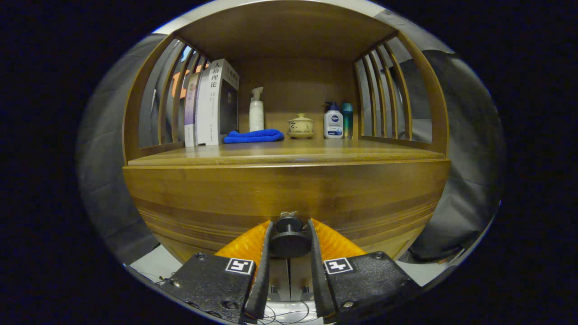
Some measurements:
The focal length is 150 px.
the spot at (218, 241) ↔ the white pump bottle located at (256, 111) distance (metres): 0.391
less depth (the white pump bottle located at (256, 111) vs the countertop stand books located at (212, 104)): countertop stand books
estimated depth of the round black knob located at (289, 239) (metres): 0.099
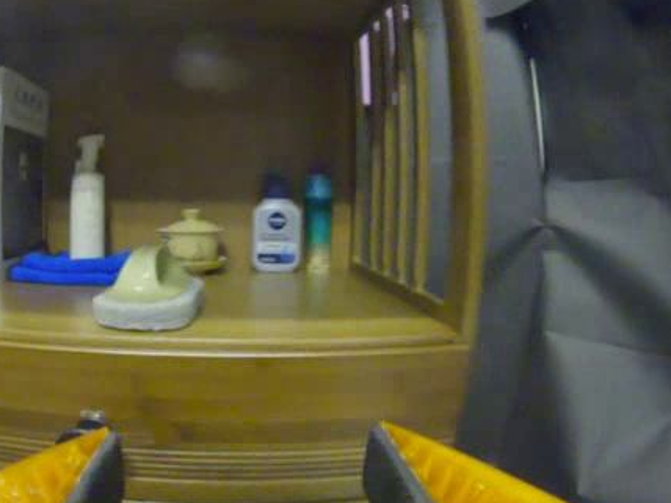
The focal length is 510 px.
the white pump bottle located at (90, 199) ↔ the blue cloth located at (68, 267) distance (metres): 0.133
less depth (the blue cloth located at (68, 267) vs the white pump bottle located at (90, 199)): blue cloth
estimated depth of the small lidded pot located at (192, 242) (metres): 0.578
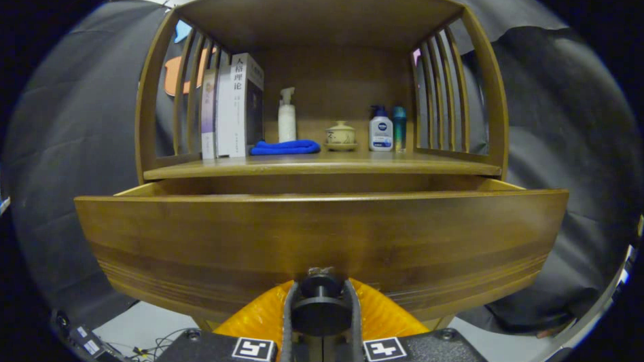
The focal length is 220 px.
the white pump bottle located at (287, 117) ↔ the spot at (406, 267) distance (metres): 0.484
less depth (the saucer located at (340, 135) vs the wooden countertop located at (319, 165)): wooden countertop
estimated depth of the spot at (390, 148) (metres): 0.553
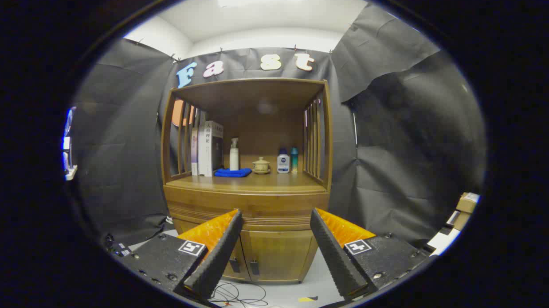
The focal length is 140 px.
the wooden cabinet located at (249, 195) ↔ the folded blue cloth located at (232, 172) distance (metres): 0.242
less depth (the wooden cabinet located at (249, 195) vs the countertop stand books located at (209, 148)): wooden cabinet
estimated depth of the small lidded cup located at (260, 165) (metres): 0.657
